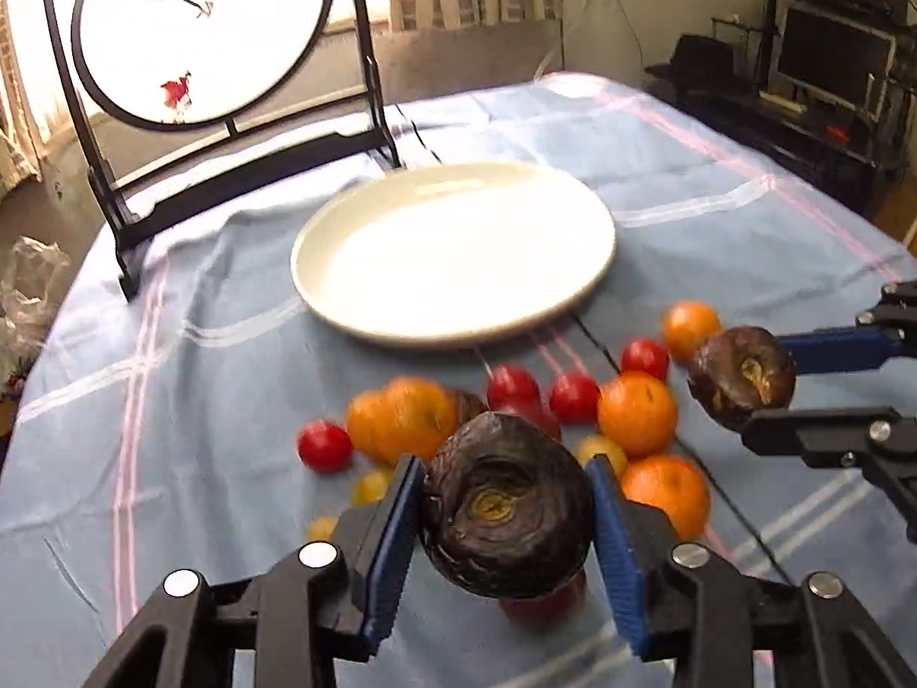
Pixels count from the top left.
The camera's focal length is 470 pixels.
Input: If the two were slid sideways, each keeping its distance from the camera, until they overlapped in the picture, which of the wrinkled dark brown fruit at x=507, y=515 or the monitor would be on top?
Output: the wrinkled dark brown fruit
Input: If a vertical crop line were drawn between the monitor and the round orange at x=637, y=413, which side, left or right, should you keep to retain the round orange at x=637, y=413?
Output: left
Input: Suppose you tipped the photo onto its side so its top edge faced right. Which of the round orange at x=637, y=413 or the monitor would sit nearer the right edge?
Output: the monitor
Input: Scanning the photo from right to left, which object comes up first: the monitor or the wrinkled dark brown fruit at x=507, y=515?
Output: the monitor
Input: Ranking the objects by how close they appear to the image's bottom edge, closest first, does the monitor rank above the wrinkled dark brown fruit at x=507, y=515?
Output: no
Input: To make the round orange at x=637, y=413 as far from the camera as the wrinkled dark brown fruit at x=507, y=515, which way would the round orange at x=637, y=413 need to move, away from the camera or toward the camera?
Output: toward the camera
